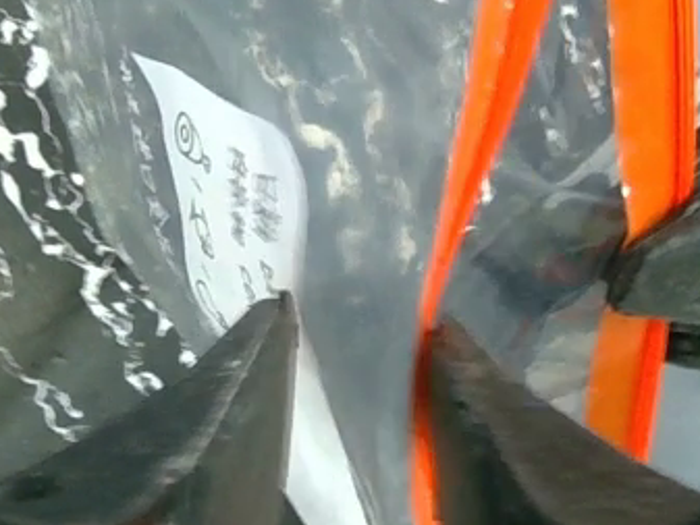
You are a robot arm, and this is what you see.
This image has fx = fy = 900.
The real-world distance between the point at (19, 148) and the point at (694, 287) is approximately 26cm.
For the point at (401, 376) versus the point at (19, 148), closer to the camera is the point at (401, 376).
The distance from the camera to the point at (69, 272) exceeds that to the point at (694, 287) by 21cm.
